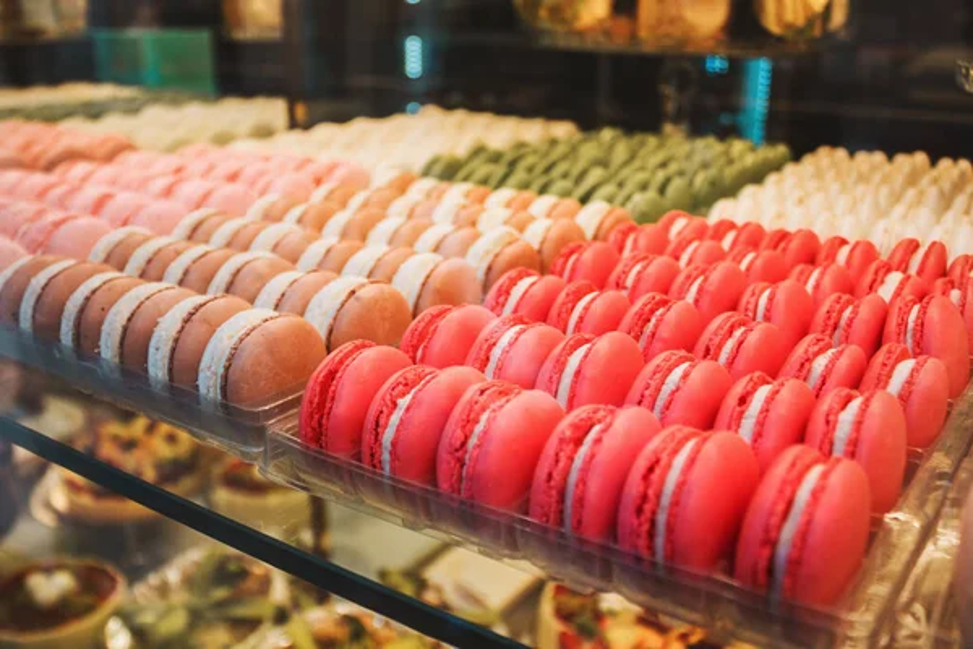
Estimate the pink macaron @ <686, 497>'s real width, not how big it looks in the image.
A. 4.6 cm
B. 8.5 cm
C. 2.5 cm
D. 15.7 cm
A. 4.6 cm
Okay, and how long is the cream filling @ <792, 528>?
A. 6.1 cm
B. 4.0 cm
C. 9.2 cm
B. 4.0 cm
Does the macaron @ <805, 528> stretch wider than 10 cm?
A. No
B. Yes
A. No
